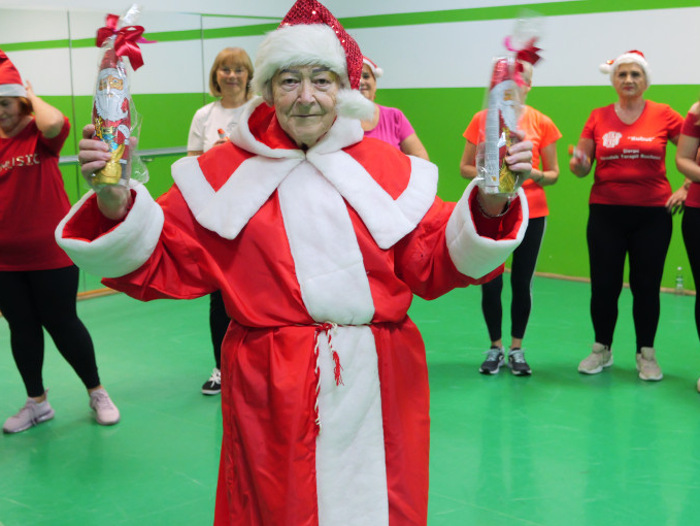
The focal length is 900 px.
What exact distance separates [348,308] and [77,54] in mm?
5088

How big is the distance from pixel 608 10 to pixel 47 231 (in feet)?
15.5

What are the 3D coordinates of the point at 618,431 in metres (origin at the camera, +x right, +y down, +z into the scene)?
(1.18, 0.74, 4.00)

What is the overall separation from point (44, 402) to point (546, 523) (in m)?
2.35

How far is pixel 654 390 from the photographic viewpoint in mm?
4501

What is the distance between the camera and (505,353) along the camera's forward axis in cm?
509

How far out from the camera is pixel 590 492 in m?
3.42

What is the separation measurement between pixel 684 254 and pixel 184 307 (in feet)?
12.0

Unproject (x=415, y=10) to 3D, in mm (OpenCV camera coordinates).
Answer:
(588, -2248, 7908)

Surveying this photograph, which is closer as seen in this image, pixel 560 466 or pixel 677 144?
pixel 560 466

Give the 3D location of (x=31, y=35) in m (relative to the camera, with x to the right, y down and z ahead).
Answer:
(-2.19, -1.57, 6.11)

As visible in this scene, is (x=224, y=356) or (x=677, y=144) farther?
(x=677, y=144)

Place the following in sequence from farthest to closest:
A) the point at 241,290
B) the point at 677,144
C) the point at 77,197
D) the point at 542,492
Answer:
1. the point at 77,197
2. the point at 677,144
3. the point at 542,492
4. the point at 241,290

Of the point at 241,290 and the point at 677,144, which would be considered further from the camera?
the point at 677,144

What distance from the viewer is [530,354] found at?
5.16 meters

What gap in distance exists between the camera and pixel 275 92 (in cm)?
197

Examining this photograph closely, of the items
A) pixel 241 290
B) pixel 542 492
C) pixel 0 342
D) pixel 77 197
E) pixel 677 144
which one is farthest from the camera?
pixel 77 197

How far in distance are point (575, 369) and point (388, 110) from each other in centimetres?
177

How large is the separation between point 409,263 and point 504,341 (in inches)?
136

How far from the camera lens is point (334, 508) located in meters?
1.94

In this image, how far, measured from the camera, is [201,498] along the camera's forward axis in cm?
343

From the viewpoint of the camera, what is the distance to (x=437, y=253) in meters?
2.00

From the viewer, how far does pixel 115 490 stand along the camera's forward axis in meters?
3.49
